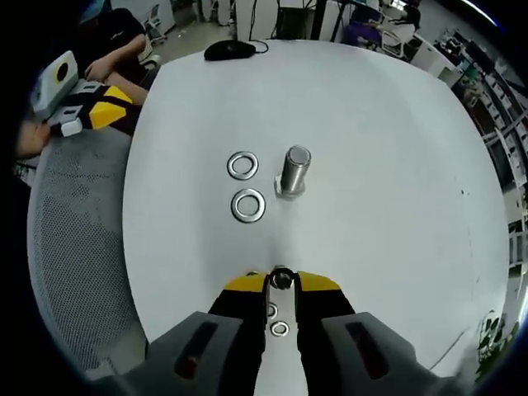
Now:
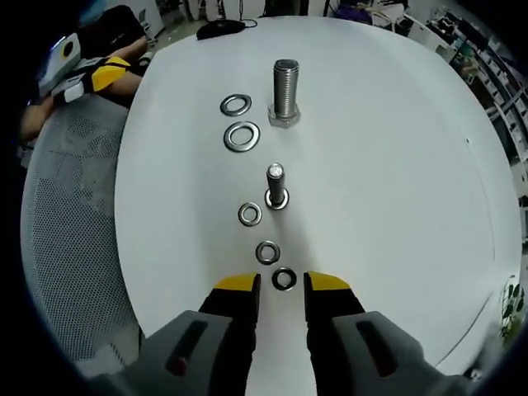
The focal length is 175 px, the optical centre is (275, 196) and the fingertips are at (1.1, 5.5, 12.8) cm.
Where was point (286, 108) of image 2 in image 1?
[293, 186]
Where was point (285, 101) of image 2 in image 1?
[293, 183]
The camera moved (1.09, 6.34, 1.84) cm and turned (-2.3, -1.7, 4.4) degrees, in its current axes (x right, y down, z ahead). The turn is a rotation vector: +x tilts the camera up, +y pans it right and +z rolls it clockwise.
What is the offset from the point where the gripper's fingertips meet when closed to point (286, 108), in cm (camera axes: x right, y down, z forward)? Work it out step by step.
In image 1: (293, 186)
Lens distortion: too large to triangulate
Depth ≈ 14.4 cm
Right of the camera ≈ 1.0 cm
Down from the camera ≈ -8.0 cm
Offset = (right, down, depth) - fingertips = (1.0, -8.0, 14.4) - (1.1, 5.5, 12.8) = (-0.1, -13.5, 1.6) cm
Between the fingers? no
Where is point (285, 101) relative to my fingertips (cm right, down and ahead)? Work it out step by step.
In image 1: (293, 183)
Lens distortion: too large to triangulate
Depth ≈ 13.6 cm
Right of the camera ≈ 0.9 cm
Down from the camera ≈ -8.2 cm
Offset = (right, down, depth) - fingertips = (0.9, -8.2, 13.6) - (1.1, 5.5, 12.8) = (-0.2, -13.7, 0.8) cm
Between the fingers? no
